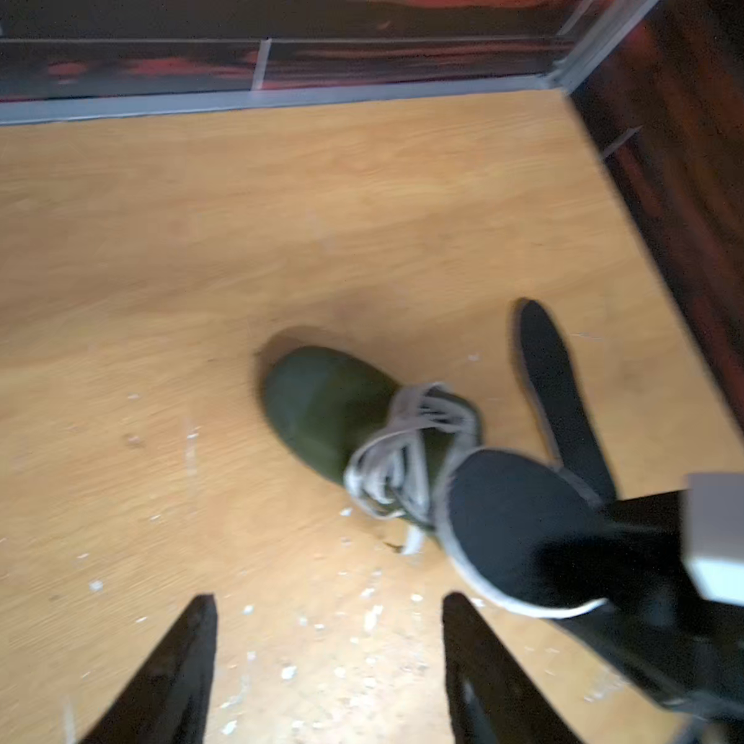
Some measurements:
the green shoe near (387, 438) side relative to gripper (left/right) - right
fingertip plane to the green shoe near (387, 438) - 7 inches
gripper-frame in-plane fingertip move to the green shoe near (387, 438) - 2 inches right and 3 inches down
